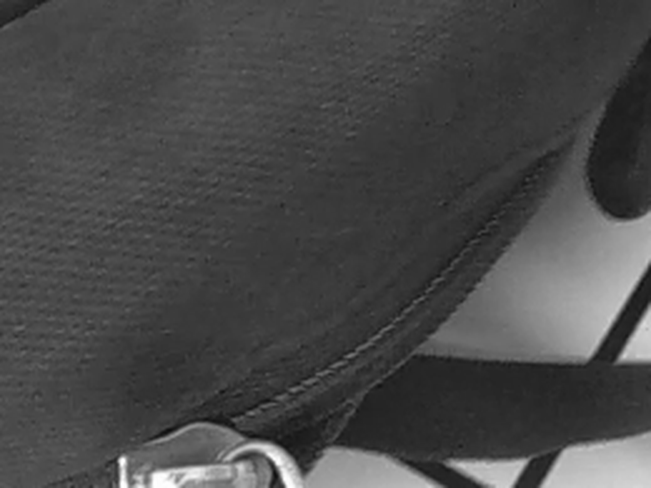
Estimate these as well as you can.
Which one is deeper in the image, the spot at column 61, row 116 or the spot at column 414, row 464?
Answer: spot at column 414, row 464
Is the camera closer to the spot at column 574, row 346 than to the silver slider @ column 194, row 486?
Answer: No.
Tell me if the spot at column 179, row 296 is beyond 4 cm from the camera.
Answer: Yes.
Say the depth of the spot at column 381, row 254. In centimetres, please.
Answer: 10.2
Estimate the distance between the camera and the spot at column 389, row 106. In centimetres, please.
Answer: 9.2
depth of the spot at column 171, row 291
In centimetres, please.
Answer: 8.6
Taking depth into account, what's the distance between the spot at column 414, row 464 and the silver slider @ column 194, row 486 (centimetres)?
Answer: 7.3
